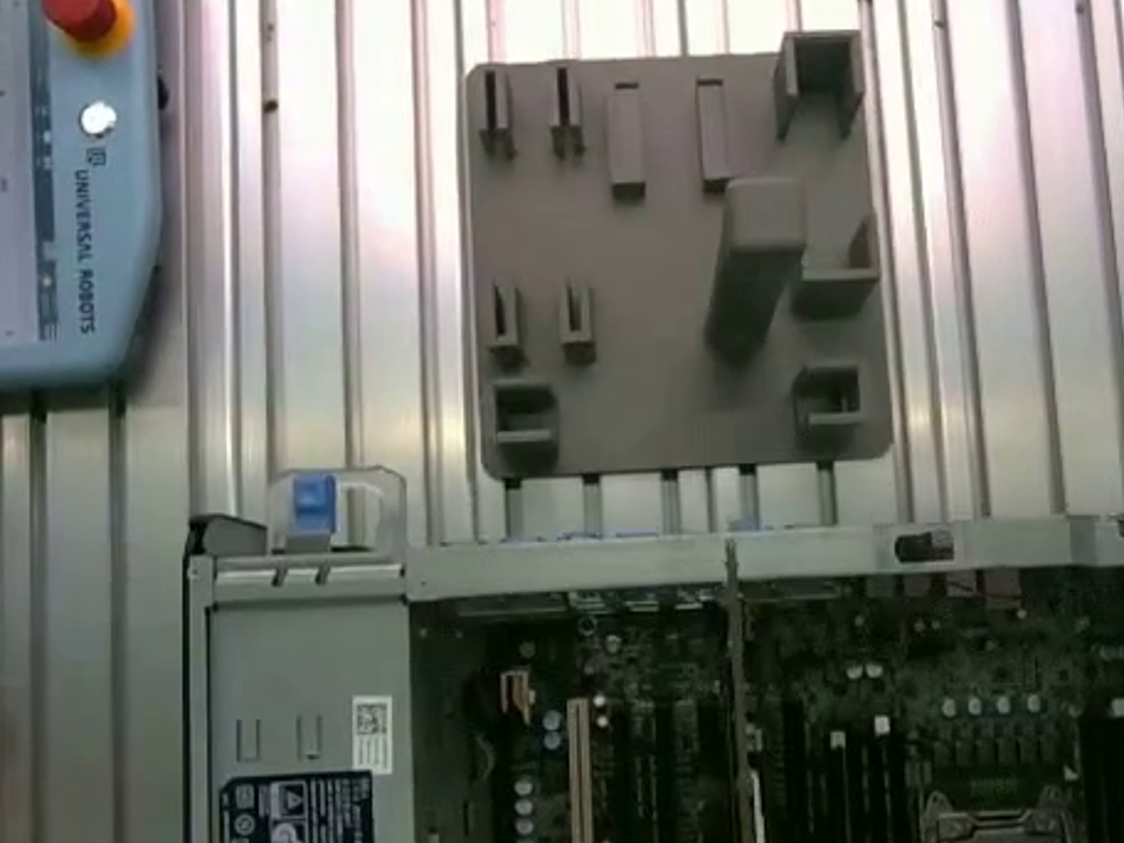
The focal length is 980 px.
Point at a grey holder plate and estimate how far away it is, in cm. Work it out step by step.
Pixel: (676, 260)
Opposite edges: (661, 60), (689, 466)
Size in the image = sqrt((689 - 661)**2 + (466 - 60)**2) = 407 px
Physical size ~ 21.5 cm
Distance = focal length * physical size / size in the image = 980 * 21.5 / 407 = 51.8 cm
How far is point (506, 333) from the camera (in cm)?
47.2
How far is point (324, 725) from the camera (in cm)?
32.0
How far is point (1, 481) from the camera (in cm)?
48.7
